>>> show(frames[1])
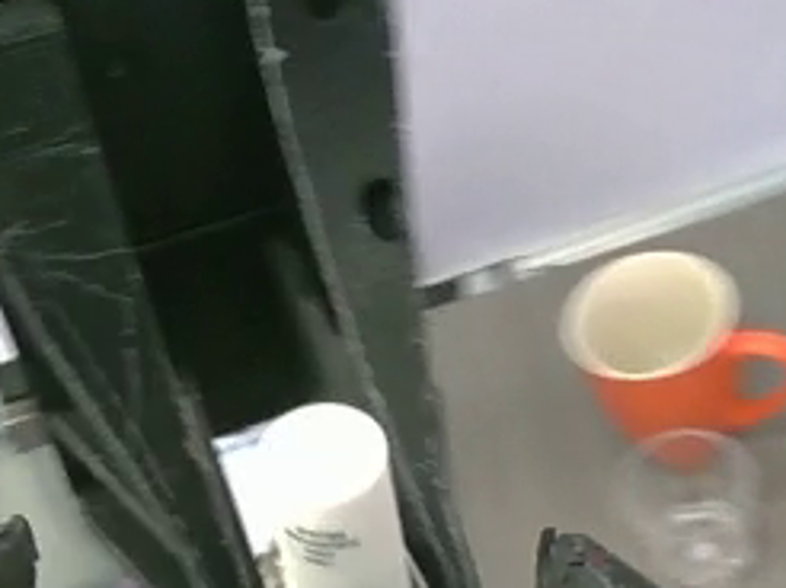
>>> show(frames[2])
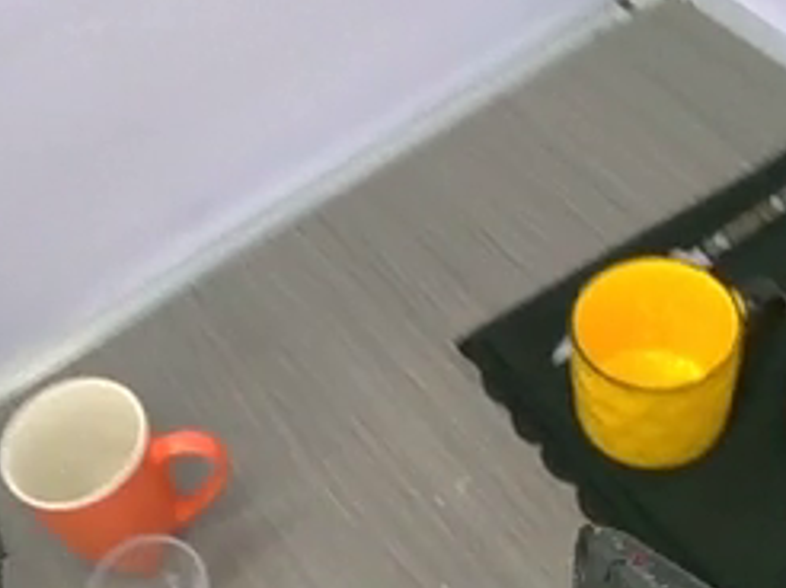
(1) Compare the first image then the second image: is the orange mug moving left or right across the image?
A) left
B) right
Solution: A) left
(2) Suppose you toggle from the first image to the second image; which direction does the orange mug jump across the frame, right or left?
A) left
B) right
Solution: A) left
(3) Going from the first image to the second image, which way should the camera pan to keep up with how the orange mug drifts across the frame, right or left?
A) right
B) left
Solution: B) left
